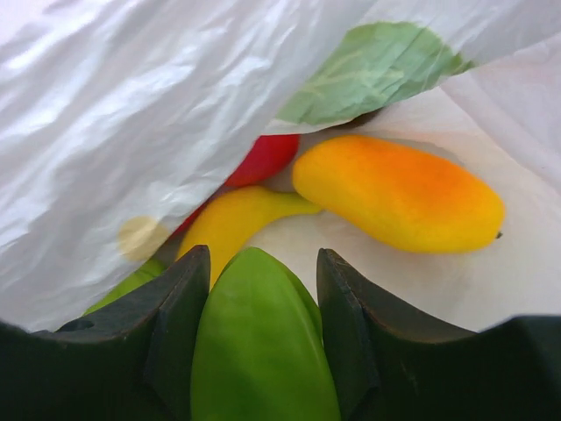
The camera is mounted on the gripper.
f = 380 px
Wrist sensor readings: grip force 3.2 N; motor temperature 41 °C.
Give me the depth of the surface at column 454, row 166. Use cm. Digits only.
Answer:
21.6
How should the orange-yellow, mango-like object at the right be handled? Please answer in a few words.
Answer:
Grasp it gently, without squeezing hard
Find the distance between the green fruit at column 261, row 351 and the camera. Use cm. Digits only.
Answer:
10.9
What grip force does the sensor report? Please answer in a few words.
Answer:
3.2 N
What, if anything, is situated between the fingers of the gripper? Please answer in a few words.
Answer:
A smooth, rounded green object
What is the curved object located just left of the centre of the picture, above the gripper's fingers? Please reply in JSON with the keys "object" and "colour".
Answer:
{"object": "banana", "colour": "yellow"}
